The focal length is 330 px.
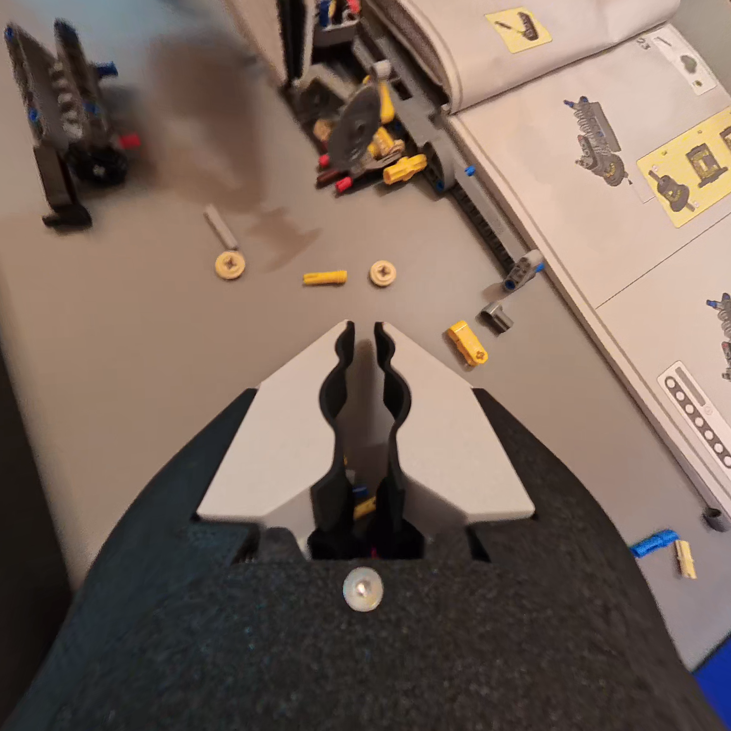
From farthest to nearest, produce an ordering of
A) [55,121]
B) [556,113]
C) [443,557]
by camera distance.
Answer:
1. [556,113]
2. [55,121]
3. [443,557]

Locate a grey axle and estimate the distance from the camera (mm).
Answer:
(222, 227), 155 mm

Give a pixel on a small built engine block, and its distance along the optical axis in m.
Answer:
(67, 104), 0.139 m

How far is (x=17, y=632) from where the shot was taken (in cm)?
11.2

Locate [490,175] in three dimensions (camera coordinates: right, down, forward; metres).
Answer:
(0.069, -0.104, 0.180)

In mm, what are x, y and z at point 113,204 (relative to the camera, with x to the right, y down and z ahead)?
(-117, -74, 154)

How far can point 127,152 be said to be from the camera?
6.25 inches

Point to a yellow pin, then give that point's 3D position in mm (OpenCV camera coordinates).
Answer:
(325, 277), at (-19, -42, 158)

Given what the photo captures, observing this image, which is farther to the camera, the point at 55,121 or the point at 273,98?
the point at 273,98

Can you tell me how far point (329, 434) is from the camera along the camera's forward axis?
0.081 metres

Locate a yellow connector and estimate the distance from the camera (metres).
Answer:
(466, 343), 0.160 metres

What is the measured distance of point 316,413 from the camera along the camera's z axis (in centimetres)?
8.7

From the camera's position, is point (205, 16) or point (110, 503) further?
point (205, 16)

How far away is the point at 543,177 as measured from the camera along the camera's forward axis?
18.5cm

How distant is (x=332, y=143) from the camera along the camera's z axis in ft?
0.375

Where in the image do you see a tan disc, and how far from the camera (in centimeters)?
(382, 272), 16.6 centimeters

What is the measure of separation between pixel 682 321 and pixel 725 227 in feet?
0.244

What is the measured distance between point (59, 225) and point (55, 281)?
2.5 cm

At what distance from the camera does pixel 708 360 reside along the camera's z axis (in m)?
0.183

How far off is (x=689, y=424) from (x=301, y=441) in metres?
0.209

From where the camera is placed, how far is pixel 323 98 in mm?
120
